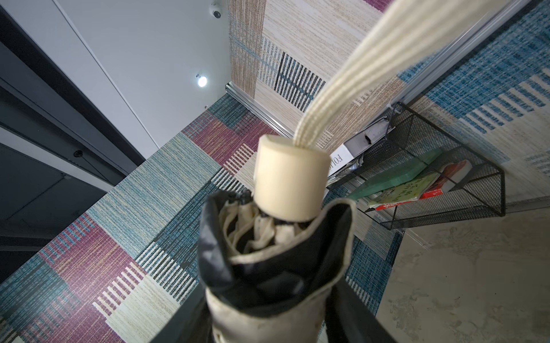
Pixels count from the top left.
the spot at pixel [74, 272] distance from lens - 564 mm
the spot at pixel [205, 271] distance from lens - 72 mm
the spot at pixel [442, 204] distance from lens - 604 mm
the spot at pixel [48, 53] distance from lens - 1020 mm
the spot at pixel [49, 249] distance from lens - 569 mm
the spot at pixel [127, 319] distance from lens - 556 mm
